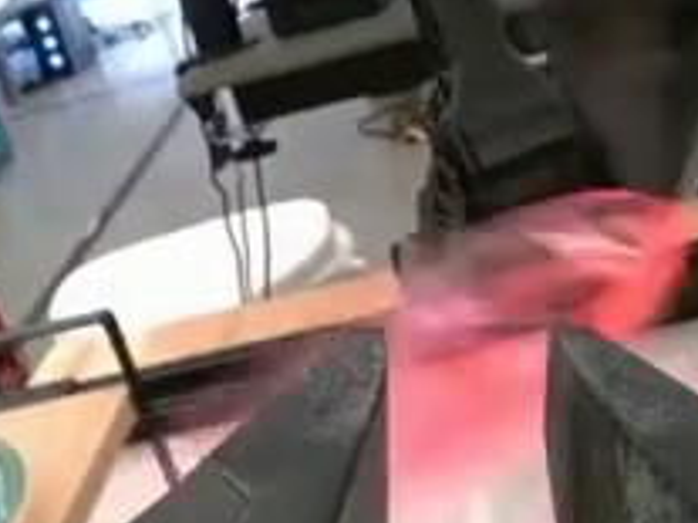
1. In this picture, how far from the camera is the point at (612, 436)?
8.4 cm
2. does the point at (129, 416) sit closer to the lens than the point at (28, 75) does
yes
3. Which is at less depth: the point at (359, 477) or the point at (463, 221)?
the point at (359, 477)
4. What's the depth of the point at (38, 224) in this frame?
401.9 cm
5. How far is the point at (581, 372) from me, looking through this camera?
9.3 cm
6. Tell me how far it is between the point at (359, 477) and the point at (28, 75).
536.6 cm
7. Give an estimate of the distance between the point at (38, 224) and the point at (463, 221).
358.9 cm
